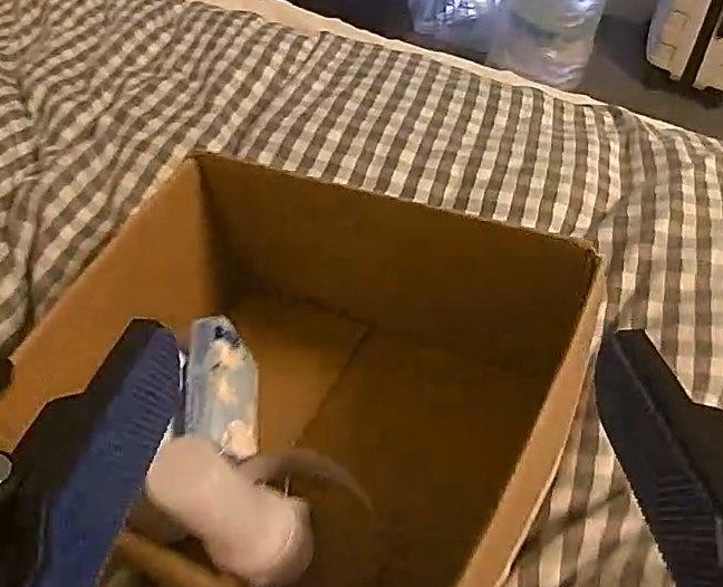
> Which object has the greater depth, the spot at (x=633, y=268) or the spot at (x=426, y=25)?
the spot at (x=426, y=25)
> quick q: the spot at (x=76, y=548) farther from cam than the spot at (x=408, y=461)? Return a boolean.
false
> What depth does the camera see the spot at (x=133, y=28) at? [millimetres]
around 570mm
